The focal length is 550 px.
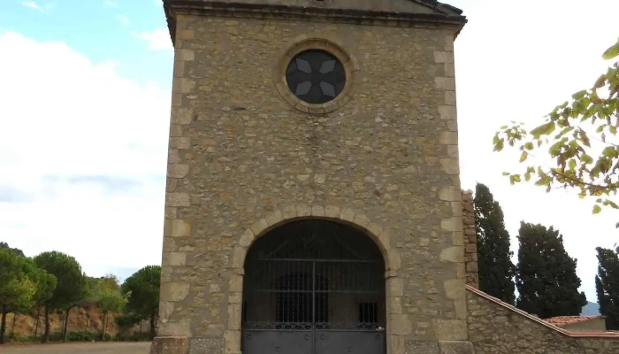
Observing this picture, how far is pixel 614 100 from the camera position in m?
3.92

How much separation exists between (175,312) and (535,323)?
495 centimetres

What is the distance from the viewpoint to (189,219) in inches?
308

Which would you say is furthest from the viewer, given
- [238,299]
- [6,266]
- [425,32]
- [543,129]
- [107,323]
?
[107,323]

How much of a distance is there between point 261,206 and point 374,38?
3.30m

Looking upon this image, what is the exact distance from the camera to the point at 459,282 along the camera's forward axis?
26.1 ft

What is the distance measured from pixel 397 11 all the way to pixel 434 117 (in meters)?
1.91

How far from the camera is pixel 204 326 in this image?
7.48m

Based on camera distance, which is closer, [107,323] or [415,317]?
[415,317]

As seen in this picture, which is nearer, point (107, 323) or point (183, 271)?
point (183, 271)

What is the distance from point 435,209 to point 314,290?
2156mm

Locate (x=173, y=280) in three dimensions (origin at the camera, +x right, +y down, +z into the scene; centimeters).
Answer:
(-186, 142, 757)

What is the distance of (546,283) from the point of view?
2231 centimetres

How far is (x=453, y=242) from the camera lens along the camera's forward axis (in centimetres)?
810

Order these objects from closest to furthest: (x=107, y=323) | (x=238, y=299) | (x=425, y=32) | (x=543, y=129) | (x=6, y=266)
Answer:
(x=543, y=129) < (x=238, y=299) < (x=425, y=32) < (x=6, y=266) < (x=107, y=323)

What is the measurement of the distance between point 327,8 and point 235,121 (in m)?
2.39

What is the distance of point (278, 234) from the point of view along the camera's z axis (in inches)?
340

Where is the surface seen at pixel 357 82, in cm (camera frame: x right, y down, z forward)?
(75, -147, 865)

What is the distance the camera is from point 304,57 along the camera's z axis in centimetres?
888

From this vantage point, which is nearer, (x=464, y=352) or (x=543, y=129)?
(x=543, y=129)

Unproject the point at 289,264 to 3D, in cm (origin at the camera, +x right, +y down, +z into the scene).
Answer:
(-31, 136, 866)

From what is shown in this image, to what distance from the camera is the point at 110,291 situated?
41.6 meters

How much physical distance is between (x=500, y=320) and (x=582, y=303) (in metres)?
16.5
